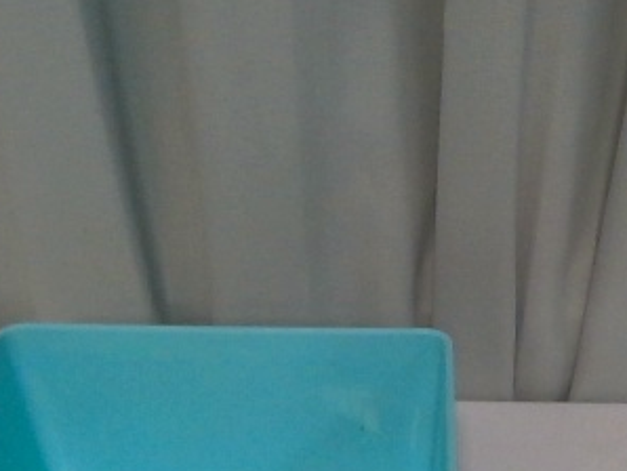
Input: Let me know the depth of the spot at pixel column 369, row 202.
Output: 47.8 centimetres.
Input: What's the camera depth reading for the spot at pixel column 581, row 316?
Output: 50.8 centimetres.
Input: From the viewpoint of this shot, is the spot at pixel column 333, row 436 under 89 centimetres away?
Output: Yes.
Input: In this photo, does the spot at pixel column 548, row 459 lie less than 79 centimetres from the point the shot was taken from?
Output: Yes.
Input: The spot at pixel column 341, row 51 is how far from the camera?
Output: 44.1 centimetres.
